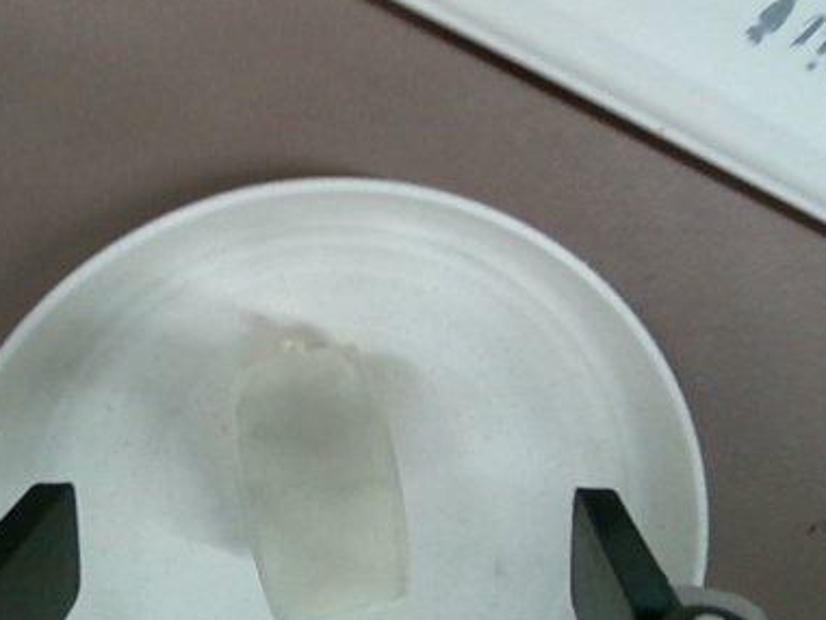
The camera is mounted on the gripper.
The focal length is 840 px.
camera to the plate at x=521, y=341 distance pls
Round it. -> about 23 centimeters
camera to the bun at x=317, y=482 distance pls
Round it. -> about 22 centimeters
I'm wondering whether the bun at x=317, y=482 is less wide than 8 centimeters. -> yes
